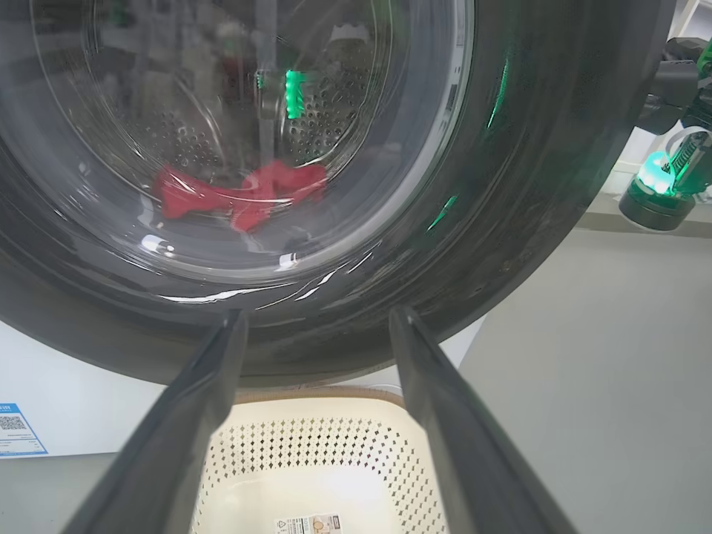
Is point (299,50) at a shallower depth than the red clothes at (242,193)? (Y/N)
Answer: Y
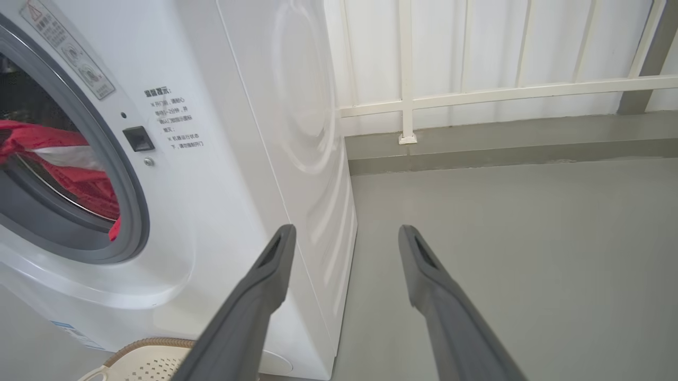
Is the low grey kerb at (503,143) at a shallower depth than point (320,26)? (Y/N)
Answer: N
